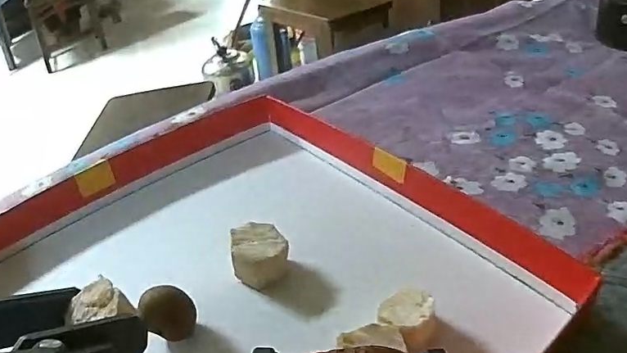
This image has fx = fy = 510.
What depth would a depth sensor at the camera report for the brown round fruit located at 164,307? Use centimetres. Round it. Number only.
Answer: 21
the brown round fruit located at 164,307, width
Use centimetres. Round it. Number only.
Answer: 3
